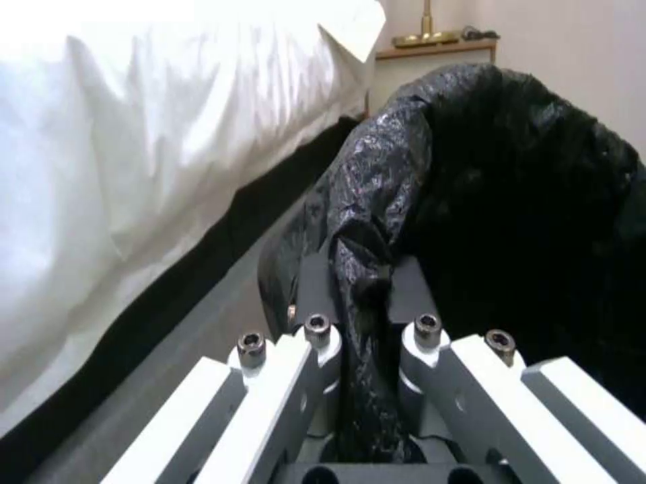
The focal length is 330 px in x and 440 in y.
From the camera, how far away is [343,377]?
3.87 inches

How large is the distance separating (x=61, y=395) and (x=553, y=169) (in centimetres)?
44.3

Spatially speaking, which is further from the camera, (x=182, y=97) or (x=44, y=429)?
(x=182, y=97)

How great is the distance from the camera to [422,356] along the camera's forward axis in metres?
0.09

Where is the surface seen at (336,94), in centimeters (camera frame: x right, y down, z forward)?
(3.0, -30.2, 88.0)

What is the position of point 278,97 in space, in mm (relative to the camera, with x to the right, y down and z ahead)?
(-85, -204, 604)

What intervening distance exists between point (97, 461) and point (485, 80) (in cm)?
45.3

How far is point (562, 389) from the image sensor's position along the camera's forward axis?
0.233ft

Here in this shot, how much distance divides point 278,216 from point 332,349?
2.246 ft

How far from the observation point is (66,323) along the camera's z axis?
279 millimetres

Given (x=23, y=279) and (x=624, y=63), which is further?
(x=624, y=63)

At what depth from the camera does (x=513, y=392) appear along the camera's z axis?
0.226 feet

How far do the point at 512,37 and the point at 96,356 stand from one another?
1403 mm

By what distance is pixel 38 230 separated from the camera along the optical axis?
24.9cm

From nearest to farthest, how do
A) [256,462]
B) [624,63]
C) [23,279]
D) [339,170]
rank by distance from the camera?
[256,462] < [339,170] < [23,279] < [624,63]

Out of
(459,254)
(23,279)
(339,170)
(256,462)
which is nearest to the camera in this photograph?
(256,462)

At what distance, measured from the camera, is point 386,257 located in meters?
0.11

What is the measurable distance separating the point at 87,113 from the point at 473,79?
314 millimetres

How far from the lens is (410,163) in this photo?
0.12 m

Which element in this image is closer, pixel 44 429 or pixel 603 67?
pixel 44 429

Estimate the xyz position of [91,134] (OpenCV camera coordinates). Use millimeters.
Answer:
(-209, -75, 295)

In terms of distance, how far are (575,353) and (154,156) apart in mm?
394

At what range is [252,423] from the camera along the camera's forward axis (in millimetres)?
68
